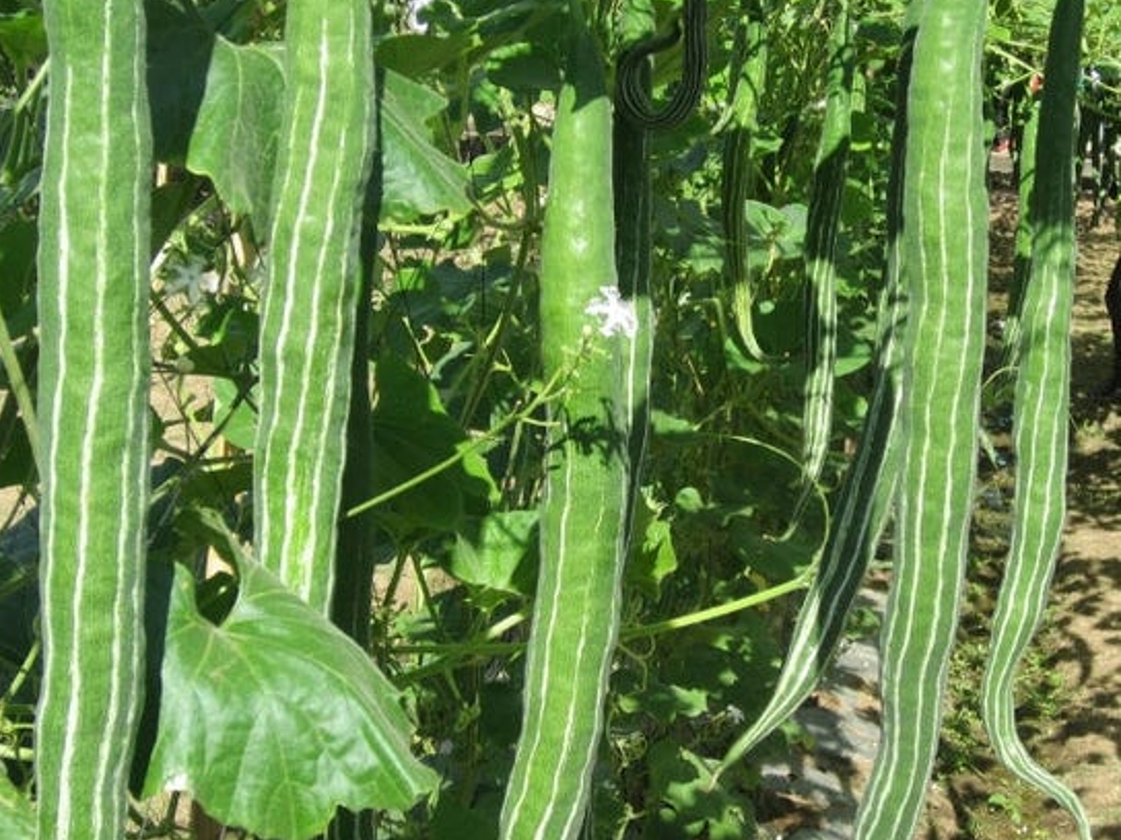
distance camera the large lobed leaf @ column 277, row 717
66in
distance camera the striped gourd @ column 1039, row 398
86in
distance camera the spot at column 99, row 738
61in
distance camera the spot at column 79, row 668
61in
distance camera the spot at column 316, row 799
65in
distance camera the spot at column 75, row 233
60in
